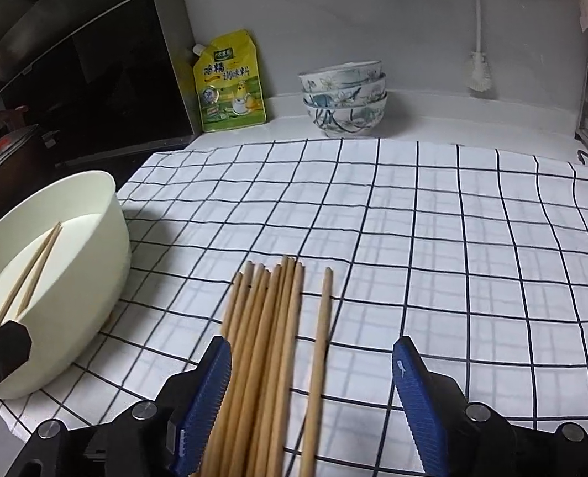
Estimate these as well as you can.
Checking: how far is the white checked cloth located at (476, 249) from the yellow seasoning pouch located at (230, 81)?
[a] 48.9 centimetres
[b] 82.5 centimetres
[c] 139.2 centimetres
a
Distance of the round cream basin located at (100, 244) relative to the spot at (534, 395)?
[a] 72.4 centimetres
[b] 33.7 centimetres
b
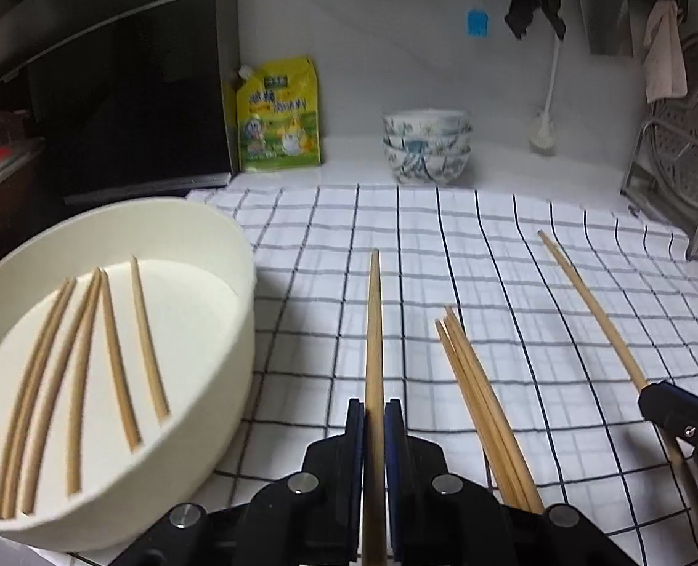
Checking: how far is the spot at (208, 446) from the spot at (453, 324)?
[a] 19.3 centimetres
[b] 28.3 centimetres
a
Distance of the cream bowl located at (201, 444) relative to the checked cloth located at (559, 296)?
[a] 31.6 centimetres
[b] 14.9 centimetres
a
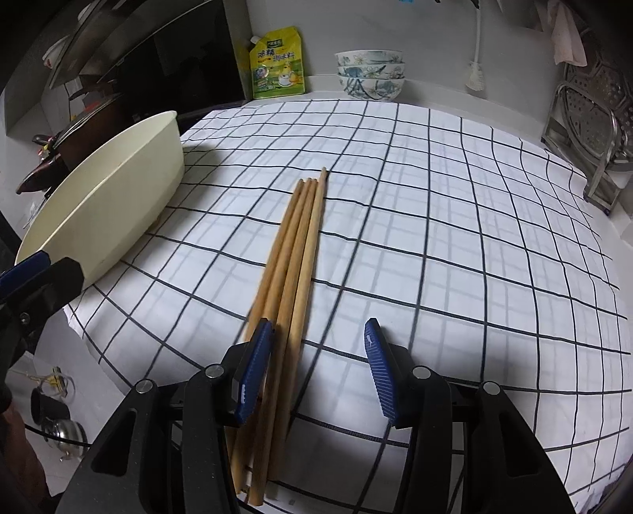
Checking: how far is the checked cloth located at (455, 222) from the spot at (472, 234)?
[a] 1.8 centimetres
[b] 3.3 centimetres
a
Distance of the spot at (337, 182) relative to the chopsticks located at (295, 253)?
[a] 5.3 centimetres
[b] 8.9 centimetres
b
